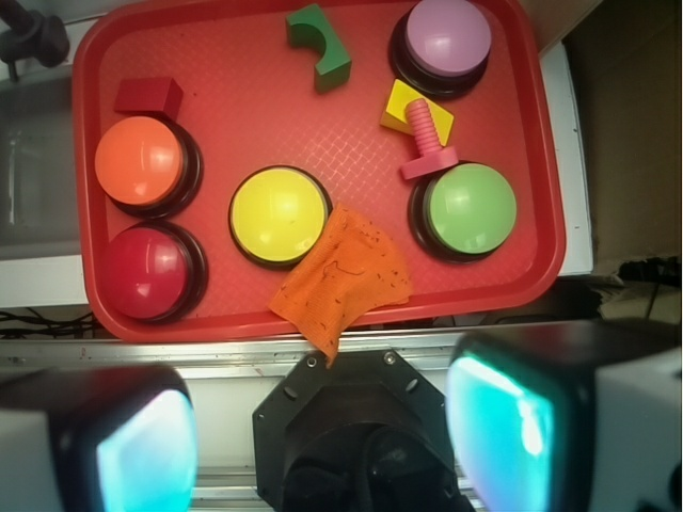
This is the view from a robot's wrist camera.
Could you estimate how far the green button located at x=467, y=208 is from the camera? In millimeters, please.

271 mm

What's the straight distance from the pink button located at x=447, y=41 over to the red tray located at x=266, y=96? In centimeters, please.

15.8 cm

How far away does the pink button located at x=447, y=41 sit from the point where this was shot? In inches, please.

10.7 in

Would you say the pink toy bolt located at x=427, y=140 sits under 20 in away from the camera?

yes

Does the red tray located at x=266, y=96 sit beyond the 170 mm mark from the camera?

yes

